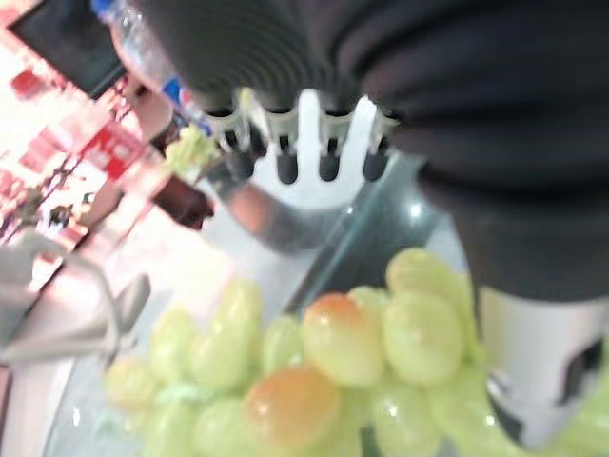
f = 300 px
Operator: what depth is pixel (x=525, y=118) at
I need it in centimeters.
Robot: 4.4cm.
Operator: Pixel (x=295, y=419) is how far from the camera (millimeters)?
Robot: 66mm.
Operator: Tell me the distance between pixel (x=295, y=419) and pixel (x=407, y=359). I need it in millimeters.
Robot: 33mm.
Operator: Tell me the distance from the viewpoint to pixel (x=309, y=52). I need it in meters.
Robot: 0.072m.
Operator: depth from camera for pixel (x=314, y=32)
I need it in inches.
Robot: 2.4in.
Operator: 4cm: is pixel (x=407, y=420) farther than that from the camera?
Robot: Yes.
